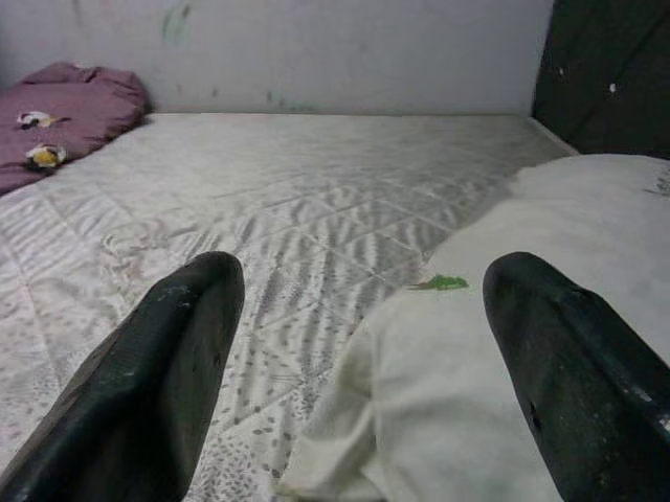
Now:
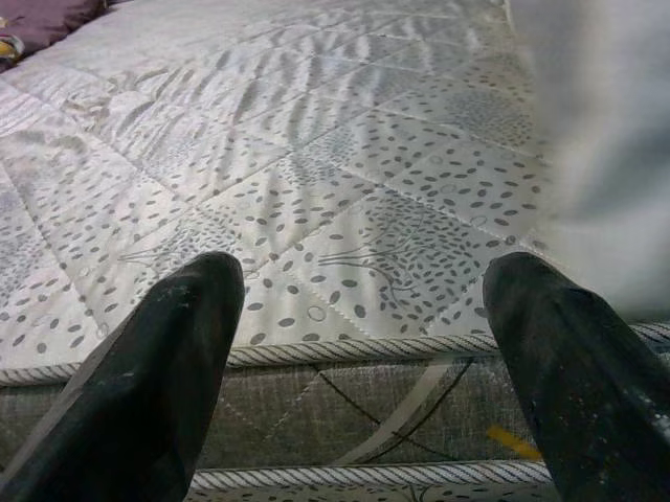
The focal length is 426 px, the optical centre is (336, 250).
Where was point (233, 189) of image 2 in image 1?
[251, 420]
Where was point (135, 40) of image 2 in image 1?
[168, 172]
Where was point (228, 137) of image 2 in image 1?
[249, 345]
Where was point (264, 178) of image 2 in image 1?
[278, 411]
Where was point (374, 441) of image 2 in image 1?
out of view
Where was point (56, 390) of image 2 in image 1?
out of view
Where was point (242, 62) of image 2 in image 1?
[265, 238]
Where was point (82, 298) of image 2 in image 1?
out of view
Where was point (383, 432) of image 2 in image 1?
out of view
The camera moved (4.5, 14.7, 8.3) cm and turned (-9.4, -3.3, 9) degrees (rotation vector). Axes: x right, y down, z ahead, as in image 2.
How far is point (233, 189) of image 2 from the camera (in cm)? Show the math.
In image 1: (251, 420)
Lens distortion: small
With the camera's turn undone = (251, 420) rotated by (9.4, 3.3, -9) degrees = (300, 351)
Parallax in y = 351 - 189 = 162 px
Pixels from centre = 351 - 250 = 101 px
Depth = (focal length · move down - pixels from centre · move ahead) / parallax = (426 · 14.7 - 101 · 8.3) / 162 = (6262.2 - 838.3) / 162 = 5423.9 / 162 = 33.5 cm
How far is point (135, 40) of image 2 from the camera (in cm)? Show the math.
In image 1: (168, 172)
Lens distortion: small
With the camera's turn undone = (168, 172) rotated by (9.4, 3.3, -9) degrees = (174, 126)
Parallax in y = 126 - 40 = 86 px
Pixels from centre = 126 - 250 = -124 px
Depth = (focal length · move down - pixels from centre · move ahead) / parallax = (426 · 14.7 - (-124) · 8.3) / 86 = (6262.2 - (-1029.2)) / 86 = 7291.4 / 86 = 84.8 cm
